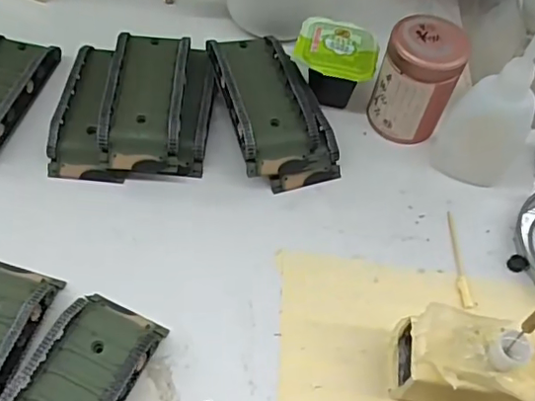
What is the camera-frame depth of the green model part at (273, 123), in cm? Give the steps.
Edge pixels: (251, 39), (299, 188)
Physical size across the view ≈ 9.4 cm
Apparent size = sqrt((299 - 251)^2 + (188 - 39)^2) = 157 px
Focal length ≈ 560 px
Distance from the camera = focal length * physical size / apparent size = 560 * 9.4 / 157 = 33.5 cm
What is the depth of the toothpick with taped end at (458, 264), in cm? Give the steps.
Edge pixels: (446, 214), (471, 309)
Physical size across the view ≈ 5.4 cm
Apparent size = sqrt((471 - 446)^2 + (309 - 214)^2) = 98 px
Distance from the camera = focal length * physical size / apparent size = 560 * 5.4 / 98 = 30.9 cm
